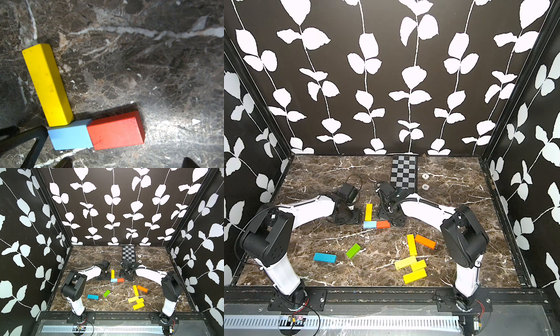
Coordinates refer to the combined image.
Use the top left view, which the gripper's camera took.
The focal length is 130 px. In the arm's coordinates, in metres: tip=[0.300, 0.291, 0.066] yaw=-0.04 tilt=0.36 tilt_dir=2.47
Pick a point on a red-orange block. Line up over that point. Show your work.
Red-orange block: pixel (116, 131)
Spot straight below the gripper: (137, 130)
Offset right in the image ≈ -0.023 m
Offset up in the image ≈ -0.004 m
Image right, in the arm's axes = (cos(yaw), sin(yaw)) = (cos(-0.04), sin(-0.04)) = (0.999, -0.040)
Image up, in the arm's axes = (-sin(yaw), cos(yaw)) = (0.040, 0.999)
Move = offset right × image right + offset up × image up = -0.023 × (0.999, -0.040) + (-0.004) × (0.040, 0.999) = (-0.023, -0.003) m
Target = tip + move = (0.300, 0.291) + (-0.023, -0.003) = (0.277, 0.288) m
Length of the move = √((-0.023)² + (-0.003)²) = 0.023 m
Lined up to begin with (within 0.02 m)? 0.023 ≥ 0.02, so no
